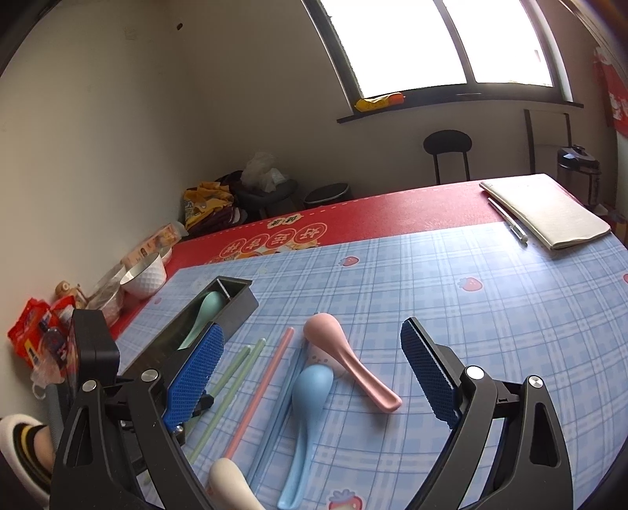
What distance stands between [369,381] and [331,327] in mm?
67

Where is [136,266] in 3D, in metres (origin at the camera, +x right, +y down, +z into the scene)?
(-0.522, 0.016, 0.597)

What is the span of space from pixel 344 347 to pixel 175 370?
17.1cm

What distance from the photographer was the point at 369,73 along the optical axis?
987mm

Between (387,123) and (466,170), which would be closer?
(466,170)

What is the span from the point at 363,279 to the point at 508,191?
34.6 centimetres

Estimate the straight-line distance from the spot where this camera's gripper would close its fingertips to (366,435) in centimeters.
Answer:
11.0

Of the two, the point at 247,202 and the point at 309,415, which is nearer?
the point at 309,415

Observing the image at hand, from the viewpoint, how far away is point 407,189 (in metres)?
1.158

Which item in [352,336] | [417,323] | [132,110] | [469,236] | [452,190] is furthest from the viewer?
[132,110]

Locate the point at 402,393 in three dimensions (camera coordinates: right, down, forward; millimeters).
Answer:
(77, 110, 170)

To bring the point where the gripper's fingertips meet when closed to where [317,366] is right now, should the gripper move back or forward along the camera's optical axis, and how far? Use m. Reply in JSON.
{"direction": "forward", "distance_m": 0.081}

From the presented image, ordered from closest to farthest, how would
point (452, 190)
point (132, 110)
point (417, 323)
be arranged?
1. point (417, 323)
2. point (452, 190)
3. point (132, 110)

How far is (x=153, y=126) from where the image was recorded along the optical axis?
90.6 cm

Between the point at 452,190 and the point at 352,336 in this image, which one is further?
the point at 452,190

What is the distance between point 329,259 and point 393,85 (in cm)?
118.9

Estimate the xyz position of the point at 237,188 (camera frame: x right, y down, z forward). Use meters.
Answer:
(-0.361, -0.363, 1.138)

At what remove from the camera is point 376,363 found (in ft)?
0.671

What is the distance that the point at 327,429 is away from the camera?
0.165 m

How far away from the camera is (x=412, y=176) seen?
1.114 metres

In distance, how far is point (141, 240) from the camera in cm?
87.8

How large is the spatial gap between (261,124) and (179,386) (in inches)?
55.29

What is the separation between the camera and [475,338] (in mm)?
179

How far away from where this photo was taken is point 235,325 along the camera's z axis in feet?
1.023

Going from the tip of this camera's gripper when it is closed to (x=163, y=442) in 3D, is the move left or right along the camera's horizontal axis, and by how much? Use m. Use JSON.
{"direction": "left", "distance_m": 0.039}

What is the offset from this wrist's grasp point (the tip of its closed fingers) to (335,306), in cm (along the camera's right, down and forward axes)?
(3.0, 1.8, 16.3)

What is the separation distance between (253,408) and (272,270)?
25.5 centimetres
